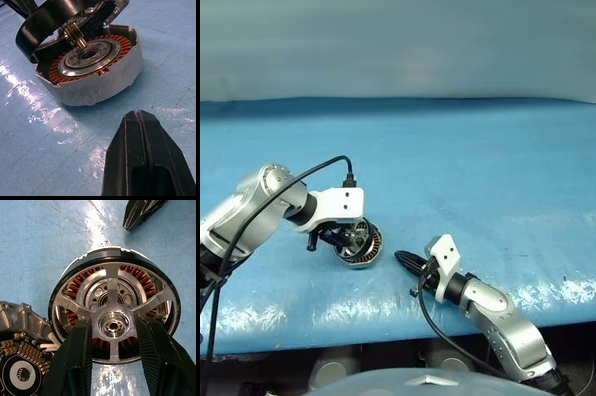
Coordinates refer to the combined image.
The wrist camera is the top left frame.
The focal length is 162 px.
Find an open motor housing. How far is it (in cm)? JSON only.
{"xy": [93, 79], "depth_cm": 12.0}
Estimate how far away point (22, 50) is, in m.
0.129
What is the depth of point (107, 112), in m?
0.137
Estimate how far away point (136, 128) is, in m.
0.076
